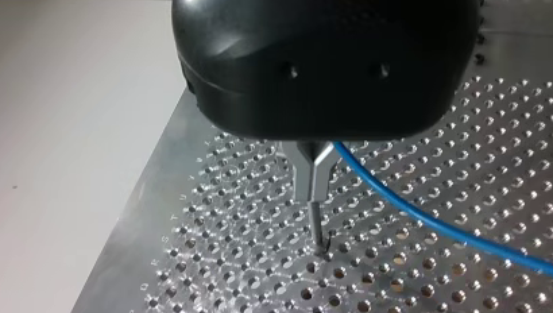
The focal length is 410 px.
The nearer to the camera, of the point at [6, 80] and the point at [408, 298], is the point at [408, 298].
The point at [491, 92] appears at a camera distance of fifteen inches.
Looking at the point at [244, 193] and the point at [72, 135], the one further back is the point at [72, 135].
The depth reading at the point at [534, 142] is thirteen inches.
